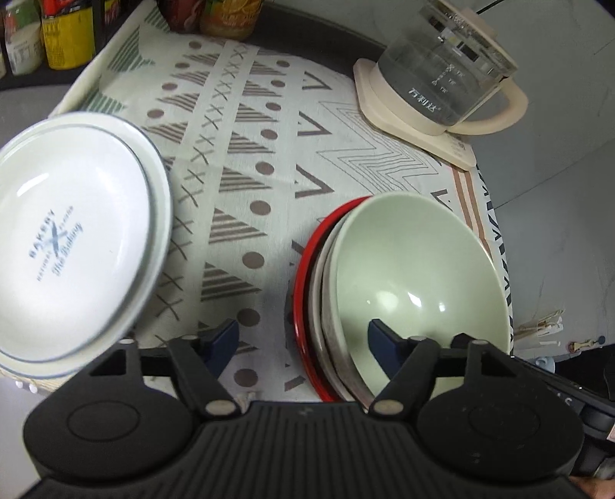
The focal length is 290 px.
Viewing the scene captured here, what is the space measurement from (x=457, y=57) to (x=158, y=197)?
1.093 ft

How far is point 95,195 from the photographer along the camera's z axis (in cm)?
16.9

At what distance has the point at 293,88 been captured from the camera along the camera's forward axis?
12.23 inches

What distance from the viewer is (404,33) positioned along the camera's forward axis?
0.872 feet

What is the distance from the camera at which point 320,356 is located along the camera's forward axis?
0.428ft

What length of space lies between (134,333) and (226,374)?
0.073 m

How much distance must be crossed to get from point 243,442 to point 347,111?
36.9 centimetres

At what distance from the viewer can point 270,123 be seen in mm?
280

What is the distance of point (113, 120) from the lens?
16.8cm

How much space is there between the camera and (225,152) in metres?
0.248

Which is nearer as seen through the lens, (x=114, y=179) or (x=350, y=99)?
(x=114, y=179)

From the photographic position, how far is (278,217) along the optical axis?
0.246 meters

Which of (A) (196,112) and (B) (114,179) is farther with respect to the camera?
(A) (196,112)

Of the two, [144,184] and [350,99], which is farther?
[350,99]

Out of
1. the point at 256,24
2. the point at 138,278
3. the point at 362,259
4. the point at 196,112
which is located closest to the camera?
the point at 138,278

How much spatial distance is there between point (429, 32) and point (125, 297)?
15.26 inches

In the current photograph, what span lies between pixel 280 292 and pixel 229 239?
2.31 inches

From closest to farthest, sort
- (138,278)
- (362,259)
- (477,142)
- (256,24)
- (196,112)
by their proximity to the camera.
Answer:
1. (138,278)
2. (362,259)
3. (196,112)
4. (256,24)
5. (477,142)

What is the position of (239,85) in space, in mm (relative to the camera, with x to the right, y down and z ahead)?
(-75, -198, 283)

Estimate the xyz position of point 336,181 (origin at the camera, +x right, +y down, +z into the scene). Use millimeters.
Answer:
(32, -77, 285)

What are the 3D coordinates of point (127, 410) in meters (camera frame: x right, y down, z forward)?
(-0.042, 0.037, 0.051)

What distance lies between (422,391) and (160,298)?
18.3 cm

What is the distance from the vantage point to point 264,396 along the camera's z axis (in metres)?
0.196
